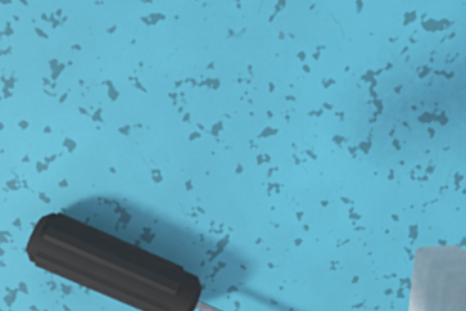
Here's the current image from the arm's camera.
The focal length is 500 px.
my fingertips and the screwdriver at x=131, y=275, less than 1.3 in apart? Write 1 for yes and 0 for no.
0
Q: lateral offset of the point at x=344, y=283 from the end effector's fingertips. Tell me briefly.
2.4 in right, roughly.
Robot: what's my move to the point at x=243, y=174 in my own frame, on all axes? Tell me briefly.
Should be 0.7 in right, 0.4 in up and 3.7 in forward.
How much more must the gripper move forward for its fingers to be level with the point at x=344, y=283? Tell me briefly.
3.6 in.
